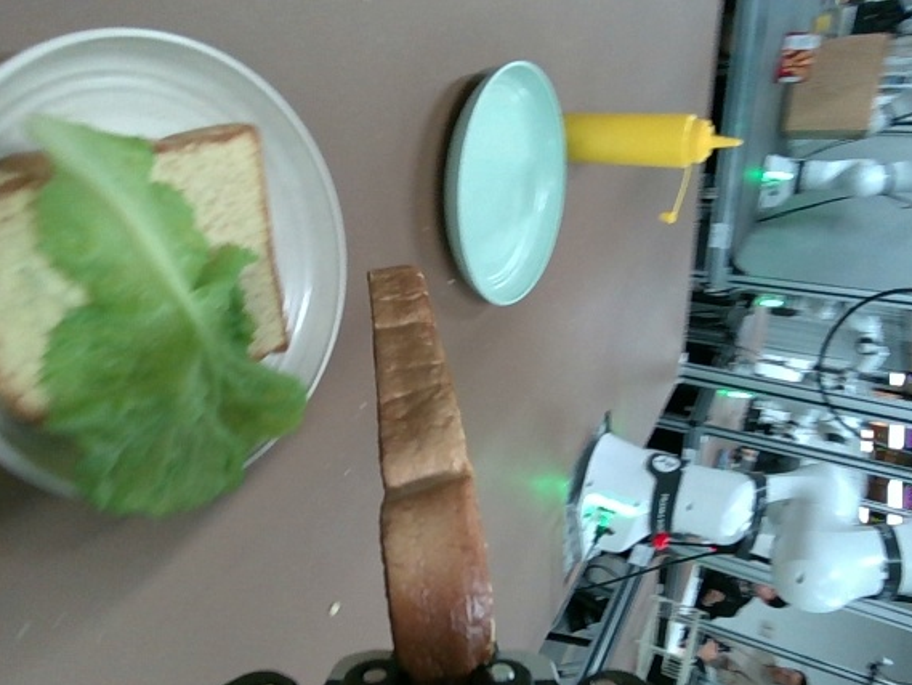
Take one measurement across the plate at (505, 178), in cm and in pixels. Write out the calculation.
True span ~ 19.6 cm
Opposite edges: (504, 64), (504, 303)
Span in the image = 303 - 64 = 239 px
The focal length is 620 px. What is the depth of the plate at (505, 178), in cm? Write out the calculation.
Distance = focal length * true span / span in the image = 620 * 19.6 / 239 = 50.8 cm
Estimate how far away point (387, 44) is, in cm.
39.6
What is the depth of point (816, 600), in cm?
81.7
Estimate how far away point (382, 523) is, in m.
0.12
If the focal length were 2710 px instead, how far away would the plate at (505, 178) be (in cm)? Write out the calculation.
Distance = focal length * true span / span in the image = 2710 * 19.6 / 239 = 222.2 cm
